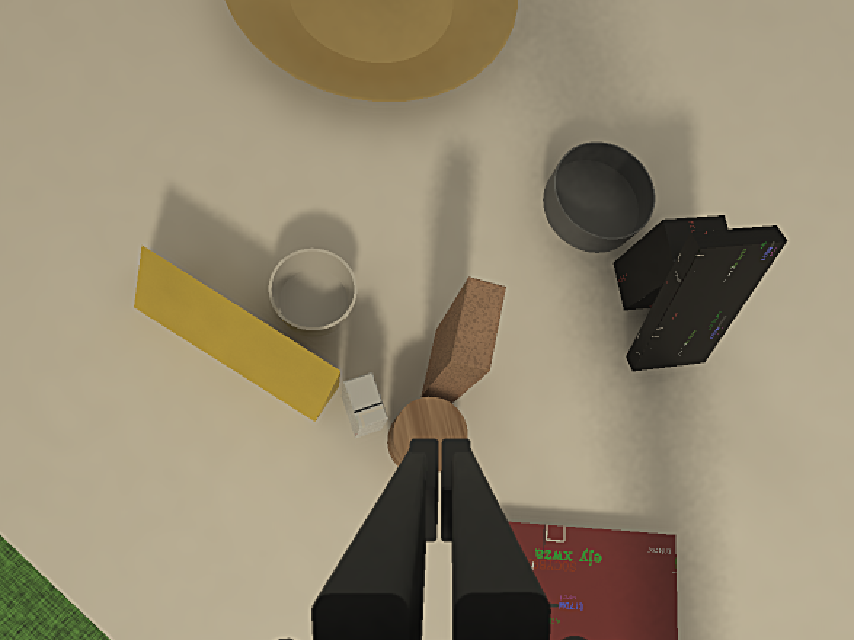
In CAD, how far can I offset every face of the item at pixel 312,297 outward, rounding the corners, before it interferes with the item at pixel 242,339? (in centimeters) 1
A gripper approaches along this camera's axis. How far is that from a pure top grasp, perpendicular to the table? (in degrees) 18
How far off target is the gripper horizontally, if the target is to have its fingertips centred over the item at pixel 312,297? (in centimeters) 13
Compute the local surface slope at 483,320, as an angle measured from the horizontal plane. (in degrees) 0
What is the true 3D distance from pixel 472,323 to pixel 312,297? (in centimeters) 14
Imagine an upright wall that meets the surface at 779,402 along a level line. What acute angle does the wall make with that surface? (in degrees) 90
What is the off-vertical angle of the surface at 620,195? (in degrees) 90
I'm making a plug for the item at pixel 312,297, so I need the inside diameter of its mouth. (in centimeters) 5
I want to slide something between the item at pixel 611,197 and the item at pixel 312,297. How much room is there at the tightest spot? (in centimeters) 15
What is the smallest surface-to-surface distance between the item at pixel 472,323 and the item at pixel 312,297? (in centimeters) 6
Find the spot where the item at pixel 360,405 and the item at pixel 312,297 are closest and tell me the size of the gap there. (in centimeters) 4
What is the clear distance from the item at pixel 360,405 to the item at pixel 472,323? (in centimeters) 3
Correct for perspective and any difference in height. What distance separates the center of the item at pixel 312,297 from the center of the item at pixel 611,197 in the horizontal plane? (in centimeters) 22
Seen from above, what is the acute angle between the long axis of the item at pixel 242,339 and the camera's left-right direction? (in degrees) 32
